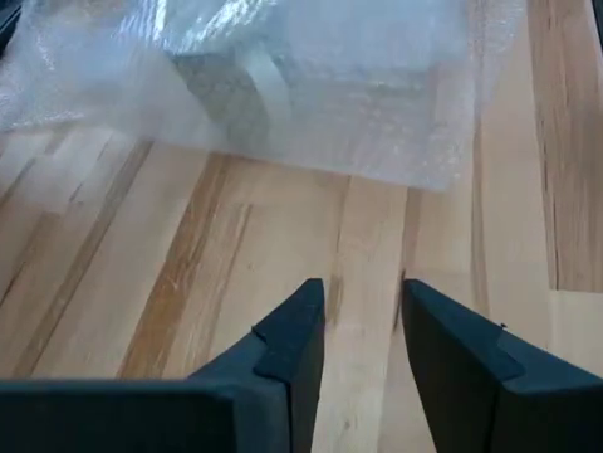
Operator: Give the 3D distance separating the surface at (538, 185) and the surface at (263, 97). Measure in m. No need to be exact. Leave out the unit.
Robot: 0.25
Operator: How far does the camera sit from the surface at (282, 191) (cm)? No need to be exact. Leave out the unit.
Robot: 32
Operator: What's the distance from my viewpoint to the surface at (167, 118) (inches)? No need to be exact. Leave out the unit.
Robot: 16
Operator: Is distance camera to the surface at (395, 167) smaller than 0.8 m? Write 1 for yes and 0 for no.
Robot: 1
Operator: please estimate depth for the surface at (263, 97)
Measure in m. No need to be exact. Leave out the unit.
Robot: 0.39
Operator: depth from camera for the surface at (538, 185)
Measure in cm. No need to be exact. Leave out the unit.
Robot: 26
